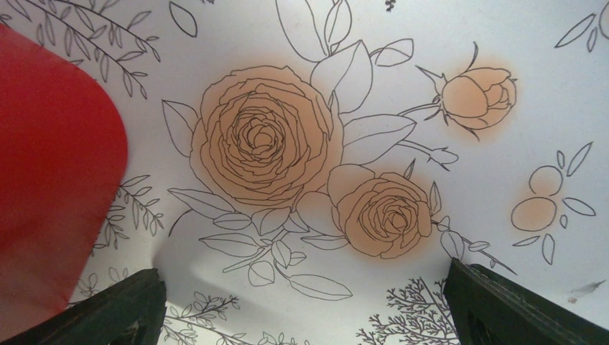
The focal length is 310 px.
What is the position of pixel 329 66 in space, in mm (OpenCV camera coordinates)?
(6, -28, 78)

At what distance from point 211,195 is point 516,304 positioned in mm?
81

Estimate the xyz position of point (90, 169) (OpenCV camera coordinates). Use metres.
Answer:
(-0.049, -0.001, 0.069)

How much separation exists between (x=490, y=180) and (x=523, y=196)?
0.037ft

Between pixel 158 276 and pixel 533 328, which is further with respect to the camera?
pixel 158 276

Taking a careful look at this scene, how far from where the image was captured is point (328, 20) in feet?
0.246

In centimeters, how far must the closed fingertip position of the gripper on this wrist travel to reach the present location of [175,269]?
4.3

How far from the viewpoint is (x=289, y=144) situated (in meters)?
0.084

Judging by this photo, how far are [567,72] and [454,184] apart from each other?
3.9cm

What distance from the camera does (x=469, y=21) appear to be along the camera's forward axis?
75mm

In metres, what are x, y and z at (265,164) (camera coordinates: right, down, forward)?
(-0.011, -0.003, 0.086)

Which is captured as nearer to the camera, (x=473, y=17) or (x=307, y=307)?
(x=473, y=17)

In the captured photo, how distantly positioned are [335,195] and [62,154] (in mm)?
64

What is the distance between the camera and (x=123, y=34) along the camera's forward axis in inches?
3.02

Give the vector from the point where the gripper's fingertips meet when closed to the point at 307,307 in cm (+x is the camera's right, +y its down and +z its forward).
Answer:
(-0.2, 0.9, 0.4)

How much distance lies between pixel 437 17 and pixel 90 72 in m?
0.089

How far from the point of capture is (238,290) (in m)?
0.098

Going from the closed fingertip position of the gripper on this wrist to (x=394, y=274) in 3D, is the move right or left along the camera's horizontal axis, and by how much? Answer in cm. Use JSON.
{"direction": "right", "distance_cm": 2.6}

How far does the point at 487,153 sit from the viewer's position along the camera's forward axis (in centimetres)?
8.4

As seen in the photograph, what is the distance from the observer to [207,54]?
7.8 centimetres

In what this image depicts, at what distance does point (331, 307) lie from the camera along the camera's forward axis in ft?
0.326

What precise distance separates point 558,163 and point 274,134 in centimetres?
7.9

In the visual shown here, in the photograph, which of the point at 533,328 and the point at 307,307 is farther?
the point at 307,307

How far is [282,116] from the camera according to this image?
0.269ft
